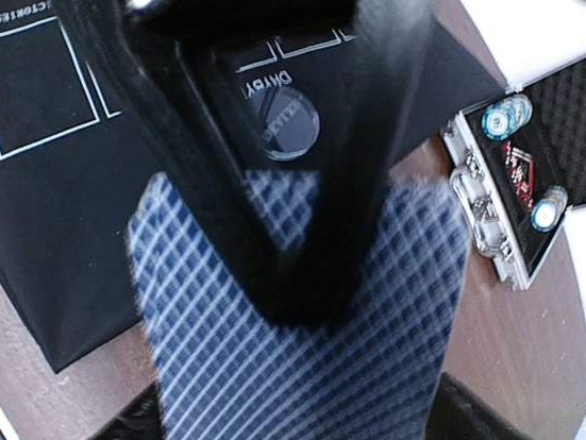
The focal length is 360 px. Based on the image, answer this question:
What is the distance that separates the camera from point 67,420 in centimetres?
17.2

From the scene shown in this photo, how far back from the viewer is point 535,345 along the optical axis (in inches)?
15.48

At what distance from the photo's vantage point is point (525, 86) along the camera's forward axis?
41.4 centimetres

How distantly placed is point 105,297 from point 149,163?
9.0 cm

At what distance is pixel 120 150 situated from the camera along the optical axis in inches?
8.31

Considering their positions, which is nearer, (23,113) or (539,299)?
(23,113)

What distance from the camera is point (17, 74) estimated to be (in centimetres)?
17.6

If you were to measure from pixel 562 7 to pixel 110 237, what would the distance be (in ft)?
1.97

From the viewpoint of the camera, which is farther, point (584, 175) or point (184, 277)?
point (584, 175)

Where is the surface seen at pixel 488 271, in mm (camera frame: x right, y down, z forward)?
(218, 60, 362)

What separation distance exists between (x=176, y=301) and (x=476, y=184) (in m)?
0.34

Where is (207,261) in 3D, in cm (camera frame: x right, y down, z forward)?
(-1.7, 0.8, 7.0)

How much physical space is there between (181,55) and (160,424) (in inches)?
3.36

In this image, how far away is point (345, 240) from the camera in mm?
61

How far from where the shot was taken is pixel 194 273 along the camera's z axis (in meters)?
0.07

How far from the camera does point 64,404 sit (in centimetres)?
17.4

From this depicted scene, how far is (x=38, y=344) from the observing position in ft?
0.53

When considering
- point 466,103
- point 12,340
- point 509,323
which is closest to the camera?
point 12,340

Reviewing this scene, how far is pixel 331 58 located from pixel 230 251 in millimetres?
286

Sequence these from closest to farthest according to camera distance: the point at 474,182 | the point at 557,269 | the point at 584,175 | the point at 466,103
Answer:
1. the point at 466,103
2. the point at 474,182
3. the point at 584,175
4. the point at 557,269

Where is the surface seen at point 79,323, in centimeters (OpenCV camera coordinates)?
(-12.2, 6.0, 17.6)

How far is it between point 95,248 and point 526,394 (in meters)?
0.51

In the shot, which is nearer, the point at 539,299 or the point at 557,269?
the point at 539,299
